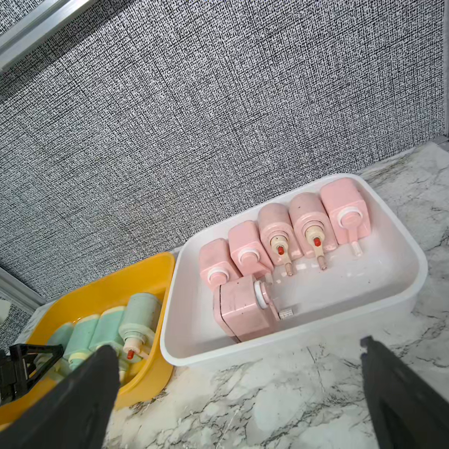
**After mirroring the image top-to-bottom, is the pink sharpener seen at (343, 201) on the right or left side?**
Right.

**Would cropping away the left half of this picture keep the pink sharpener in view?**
Yes.

